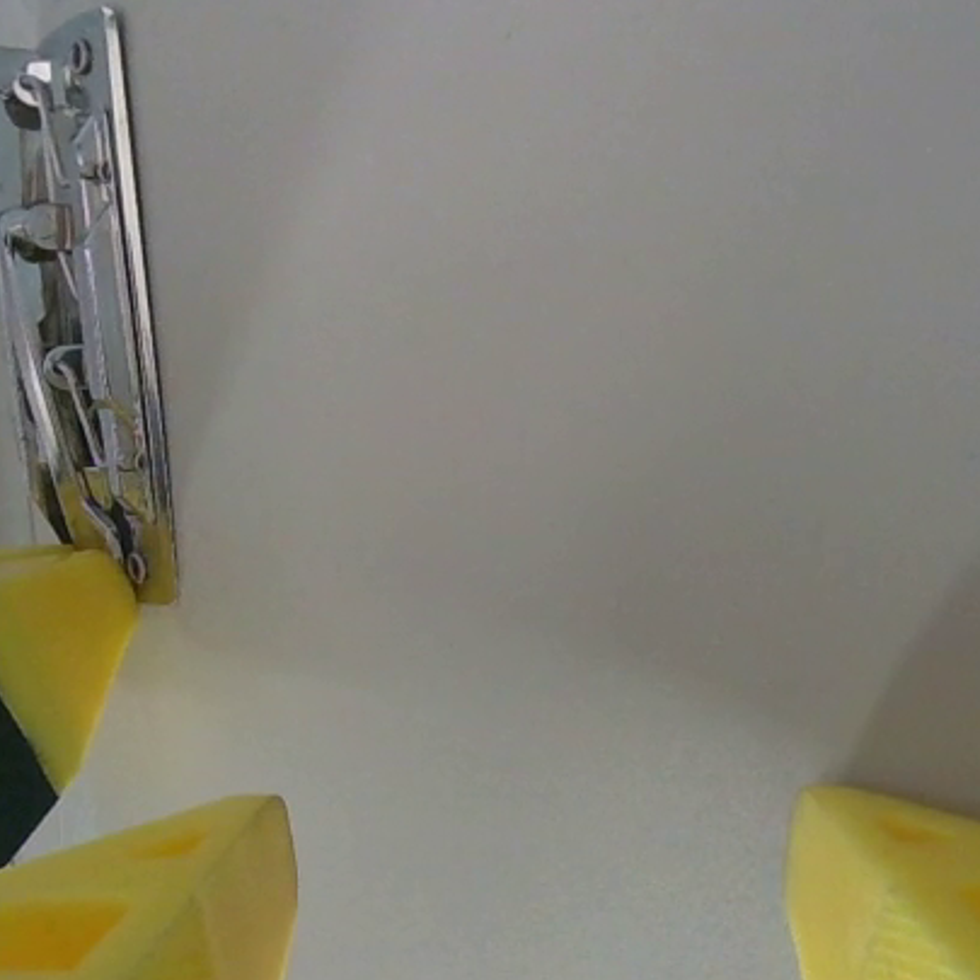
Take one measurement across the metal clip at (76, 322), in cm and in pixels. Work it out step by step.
Physical size ≈ 9.0 cm
Opposite edges: (45, 41), (102, 549)
Apparent size = √((102 - 45)² + (549 - 41)²) = 511 px
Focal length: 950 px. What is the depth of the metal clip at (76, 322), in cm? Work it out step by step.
Depth = focal length × physical size / apparent size = 950 × 9.0 / 511 = 16.7 cm
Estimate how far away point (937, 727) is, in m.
0.08
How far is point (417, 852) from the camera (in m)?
0.13
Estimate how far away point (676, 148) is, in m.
0.09
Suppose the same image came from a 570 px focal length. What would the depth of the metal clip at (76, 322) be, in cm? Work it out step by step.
Depth = focal length × physical size / apparent size = 570 × 9.0 / 511 = 10.0 cm
